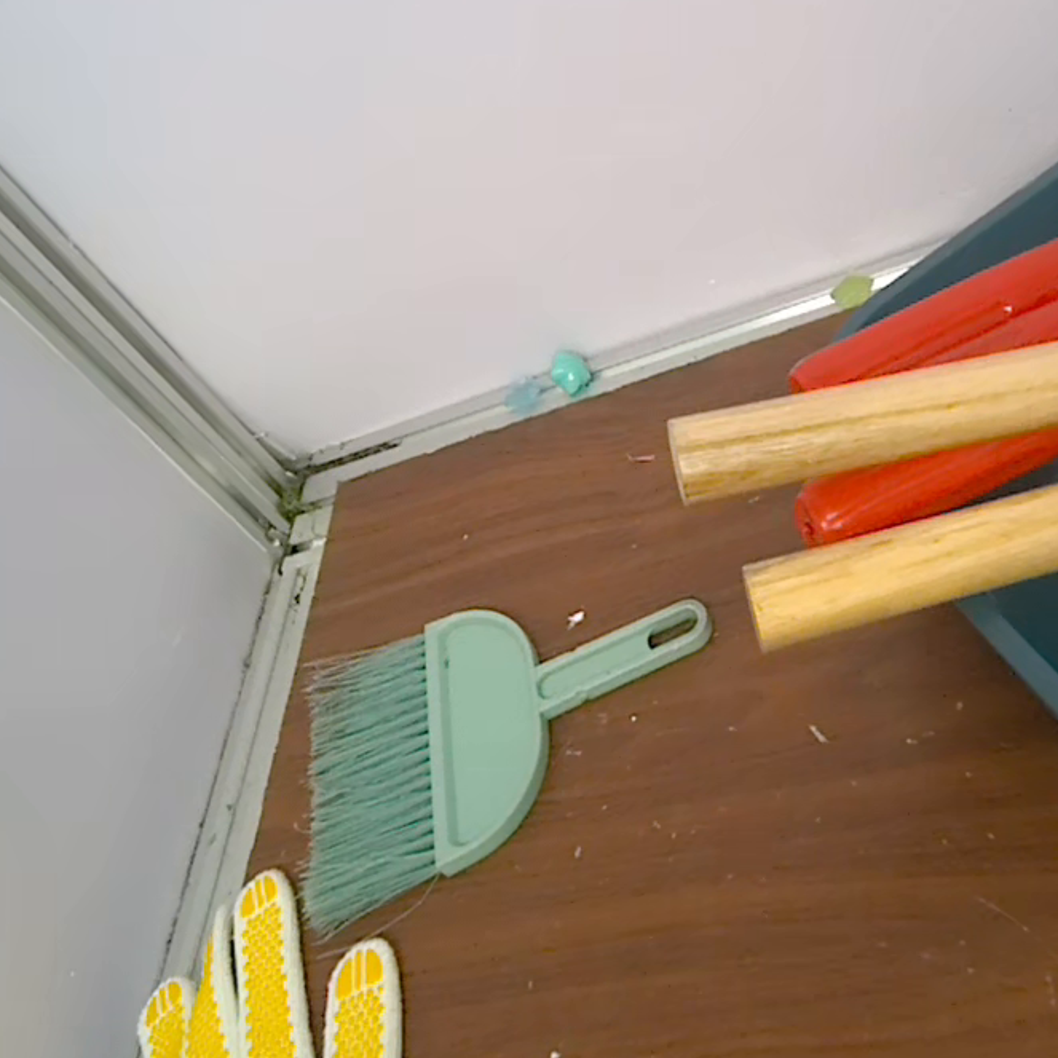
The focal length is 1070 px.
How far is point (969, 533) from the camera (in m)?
0.288
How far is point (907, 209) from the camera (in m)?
0.527
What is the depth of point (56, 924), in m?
0.457
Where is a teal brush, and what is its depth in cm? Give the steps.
Location: (431, 714)
Endpoints: (314, 805), (709, 619)
Size in pixels = sqrt((709 - 314)^2 + (805 - 619)^2) = 437 px
Physical size ≈ 18.7 cm
Distance = focal length * physical size / size in pixels = 1070 * 18.7 / 437 = 45.8 cm
